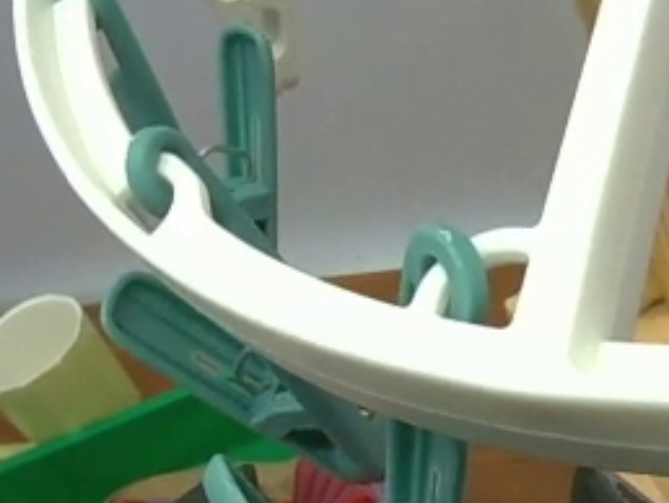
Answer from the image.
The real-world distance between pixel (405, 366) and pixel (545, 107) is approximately 0.599 meters.
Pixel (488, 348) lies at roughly 0.104 meters from the camera.
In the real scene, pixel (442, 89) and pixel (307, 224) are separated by 0.168 meters, point to point.
